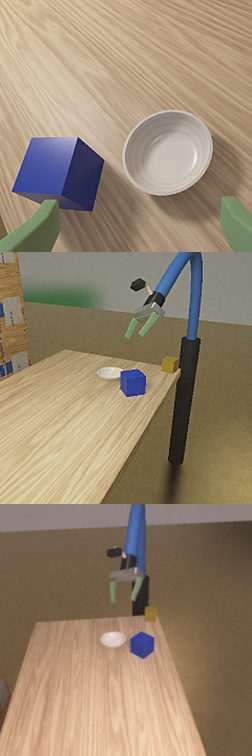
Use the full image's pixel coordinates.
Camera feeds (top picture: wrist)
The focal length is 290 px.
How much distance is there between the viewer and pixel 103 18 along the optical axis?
0.479m

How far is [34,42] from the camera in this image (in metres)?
0.523

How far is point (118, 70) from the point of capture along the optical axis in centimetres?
40.4

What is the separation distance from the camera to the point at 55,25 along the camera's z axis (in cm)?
52.3

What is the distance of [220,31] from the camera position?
0.366 metres

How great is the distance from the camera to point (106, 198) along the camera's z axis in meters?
0.313

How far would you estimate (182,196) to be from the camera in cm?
28.2

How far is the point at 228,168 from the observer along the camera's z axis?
277 millimetres

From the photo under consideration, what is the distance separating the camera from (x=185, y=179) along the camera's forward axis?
28.3cm
